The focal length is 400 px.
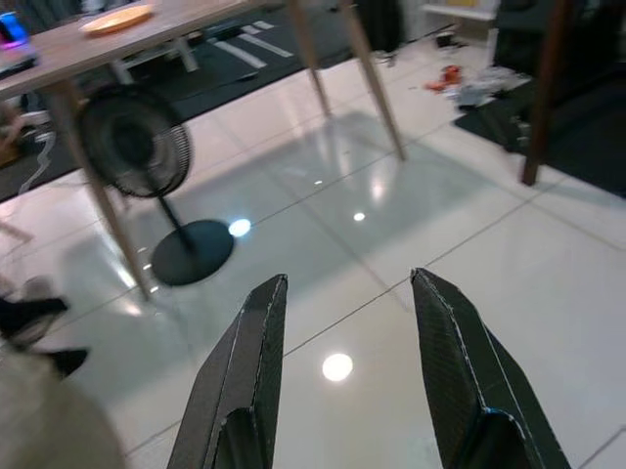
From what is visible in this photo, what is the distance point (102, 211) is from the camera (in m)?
1.11

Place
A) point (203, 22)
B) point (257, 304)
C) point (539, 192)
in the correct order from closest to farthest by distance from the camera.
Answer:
point (257, 304), point (203, 22), point (539, 192)

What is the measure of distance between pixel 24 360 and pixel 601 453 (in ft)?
3.76

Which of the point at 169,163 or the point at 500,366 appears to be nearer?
the point at 500,366

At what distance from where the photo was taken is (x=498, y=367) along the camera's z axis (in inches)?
2.82

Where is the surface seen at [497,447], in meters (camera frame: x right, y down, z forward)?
(0.031, 0.036, 0.068)

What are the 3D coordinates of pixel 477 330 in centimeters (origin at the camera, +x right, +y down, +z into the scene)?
(3.2, 1.9, 7.9)

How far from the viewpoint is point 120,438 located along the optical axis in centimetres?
95.0

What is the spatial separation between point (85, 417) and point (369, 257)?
807 mm

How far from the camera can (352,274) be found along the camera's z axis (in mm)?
1170

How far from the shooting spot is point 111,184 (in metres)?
1.04

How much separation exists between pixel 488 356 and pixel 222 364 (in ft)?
0.16

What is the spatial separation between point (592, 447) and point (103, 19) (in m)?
1.57

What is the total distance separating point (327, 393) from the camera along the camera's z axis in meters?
0.93

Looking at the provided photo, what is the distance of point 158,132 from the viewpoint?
113.6cm

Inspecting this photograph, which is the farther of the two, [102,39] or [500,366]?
[102,39]

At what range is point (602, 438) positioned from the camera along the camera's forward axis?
77.1 centimetres

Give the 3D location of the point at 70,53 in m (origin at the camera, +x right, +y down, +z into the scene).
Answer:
(-0.596, -0.437, 0.975)

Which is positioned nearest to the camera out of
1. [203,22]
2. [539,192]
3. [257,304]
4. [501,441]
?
[501,441]

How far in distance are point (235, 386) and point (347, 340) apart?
98.1cm

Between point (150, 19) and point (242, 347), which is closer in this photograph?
point (242, 347)

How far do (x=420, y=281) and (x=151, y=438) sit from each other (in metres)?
1.04

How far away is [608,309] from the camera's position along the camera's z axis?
3.045ft
